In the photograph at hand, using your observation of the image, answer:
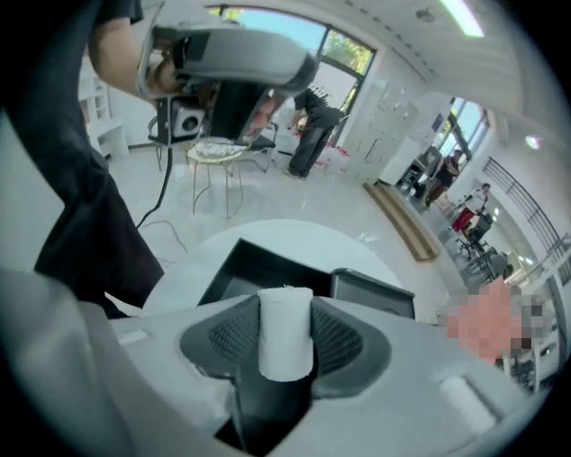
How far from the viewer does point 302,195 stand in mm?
1676

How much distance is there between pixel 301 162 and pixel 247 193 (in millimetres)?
847

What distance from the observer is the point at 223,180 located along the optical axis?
1470mm

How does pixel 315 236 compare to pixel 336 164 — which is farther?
pixel 336 164

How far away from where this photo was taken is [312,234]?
0.412 m

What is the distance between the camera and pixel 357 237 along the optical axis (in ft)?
4.731

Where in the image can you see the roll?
(285,333)

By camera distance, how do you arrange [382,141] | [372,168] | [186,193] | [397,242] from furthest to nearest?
[372,168], [382,141], [397,242], [186,193]

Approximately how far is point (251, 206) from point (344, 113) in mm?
2792

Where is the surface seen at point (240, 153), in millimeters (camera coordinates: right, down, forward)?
(-331, -556, 909)

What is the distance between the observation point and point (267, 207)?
137.0cm

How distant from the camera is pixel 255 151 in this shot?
2.113 meters

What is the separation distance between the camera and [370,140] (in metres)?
1.929

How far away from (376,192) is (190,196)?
297.1cm

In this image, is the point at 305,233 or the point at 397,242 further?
the point at 397,242

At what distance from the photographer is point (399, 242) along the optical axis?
1614 mm

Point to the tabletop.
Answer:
[298, 233]

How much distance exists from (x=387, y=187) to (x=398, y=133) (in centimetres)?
112.5

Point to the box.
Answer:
[260, 268]

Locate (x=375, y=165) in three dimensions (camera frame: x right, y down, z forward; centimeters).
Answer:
(181.1, -127.7, 231.0)
